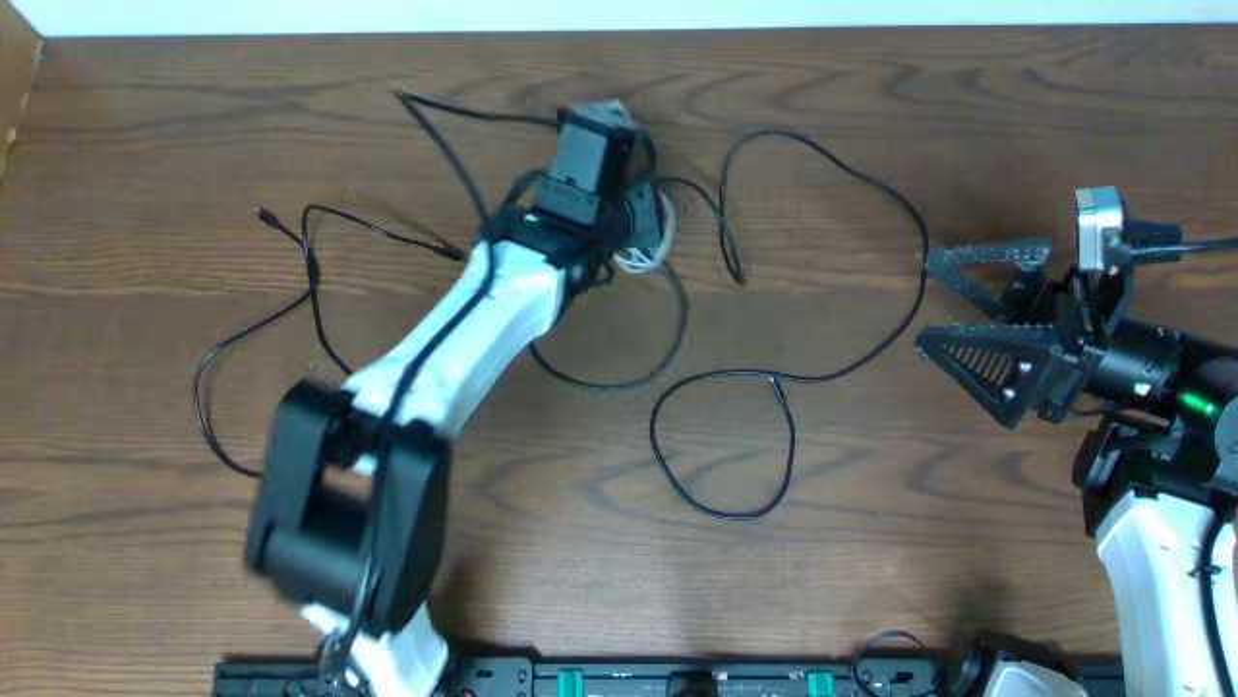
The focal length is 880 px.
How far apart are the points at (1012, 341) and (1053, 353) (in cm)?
2.3
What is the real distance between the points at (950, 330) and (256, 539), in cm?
42.2
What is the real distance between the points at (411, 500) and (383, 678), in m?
0.225
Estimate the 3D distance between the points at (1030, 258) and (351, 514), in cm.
47.3
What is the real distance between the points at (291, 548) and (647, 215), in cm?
42.3
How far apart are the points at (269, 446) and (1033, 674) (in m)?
0.560
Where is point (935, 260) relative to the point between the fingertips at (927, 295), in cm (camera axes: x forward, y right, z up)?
3.5, 1.8, 2.7
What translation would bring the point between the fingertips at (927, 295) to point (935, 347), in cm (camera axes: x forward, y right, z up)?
-4.0, -0.9, -3.5
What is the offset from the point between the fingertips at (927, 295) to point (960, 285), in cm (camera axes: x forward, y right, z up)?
4.0, 3.8, 0.9
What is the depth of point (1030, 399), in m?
0.531
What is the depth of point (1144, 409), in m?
0.563
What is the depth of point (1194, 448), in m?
0.513
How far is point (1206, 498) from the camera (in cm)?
54.4
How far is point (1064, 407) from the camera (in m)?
0.549
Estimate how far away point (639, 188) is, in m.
0.767
